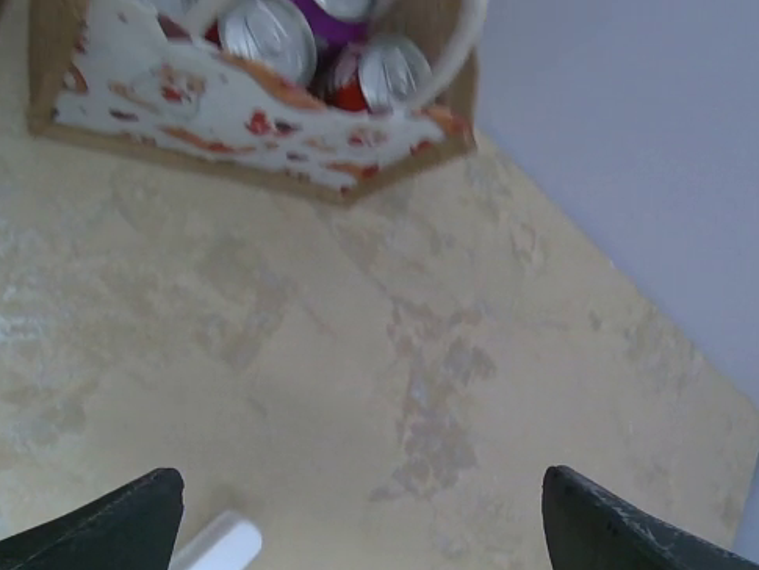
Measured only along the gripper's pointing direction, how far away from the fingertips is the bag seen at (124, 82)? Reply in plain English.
Projected onto the approach axis, the distance from the fingertips to the bag comes to 0.228 meters.
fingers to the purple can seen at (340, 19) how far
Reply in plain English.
The gap between the jaw tips and the purple can seen at (340, 19) is about 0.296 meters.
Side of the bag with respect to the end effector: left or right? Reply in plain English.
The side of the gripper that the bag is on is the left.
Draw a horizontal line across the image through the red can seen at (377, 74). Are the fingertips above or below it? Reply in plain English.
In the image, the fingertips are below the red can seen at (377, 74).
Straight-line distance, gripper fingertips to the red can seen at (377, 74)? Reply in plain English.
Distance from the claw tips to the red can seen at (377, 74) is estimated at 0.284 meters.
